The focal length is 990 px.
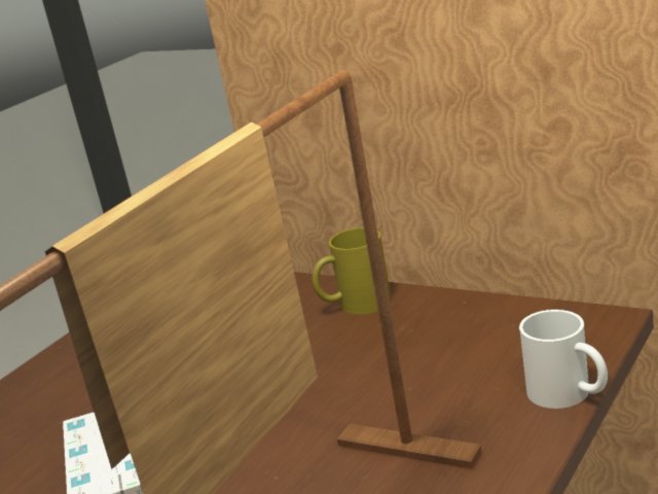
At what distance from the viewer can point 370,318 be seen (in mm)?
1375

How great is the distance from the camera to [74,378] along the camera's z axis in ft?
4.491

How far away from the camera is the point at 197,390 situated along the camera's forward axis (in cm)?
73.1

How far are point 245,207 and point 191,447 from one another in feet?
0.612

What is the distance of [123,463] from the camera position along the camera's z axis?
3.656ft

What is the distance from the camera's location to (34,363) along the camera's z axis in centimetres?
143.0

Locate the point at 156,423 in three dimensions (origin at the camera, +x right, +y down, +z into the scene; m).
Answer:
(-0.120, 0.123, 0.692)

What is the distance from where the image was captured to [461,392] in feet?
3.830

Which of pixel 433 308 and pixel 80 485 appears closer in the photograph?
pixel 80 485

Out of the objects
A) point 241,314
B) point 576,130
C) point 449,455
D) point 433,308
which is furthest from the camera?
point 576,130

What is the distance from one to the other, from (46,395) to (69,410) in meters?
0.063

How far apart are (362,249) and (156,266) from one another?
2.246 feet

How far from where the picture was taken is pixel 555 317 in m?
1.131

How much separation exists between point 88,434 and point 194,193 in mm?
564

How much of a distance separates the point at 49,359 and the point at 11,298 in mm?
889

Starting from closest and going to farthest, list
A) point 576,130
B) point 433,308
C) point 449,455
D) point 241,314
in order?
point 241,314 < point 449,455 < point 433,308 < point 576,130

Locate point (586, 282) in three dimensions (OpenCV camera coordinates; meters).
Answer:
(0.411, 0.057, 1.575)

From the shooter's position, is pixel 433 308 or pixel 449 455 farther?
pixel 433 308

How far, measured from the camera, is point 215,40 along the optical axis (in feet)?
5.759

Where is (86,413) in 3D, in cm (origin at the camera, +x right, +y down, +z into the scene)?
(-31.0, 21.3, 127.7)

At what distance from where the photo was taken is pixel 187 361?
0.720 m

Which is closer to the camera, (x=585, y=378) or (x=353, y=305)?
(x=585, y=378)

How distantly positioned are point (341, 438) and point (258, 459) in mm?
97
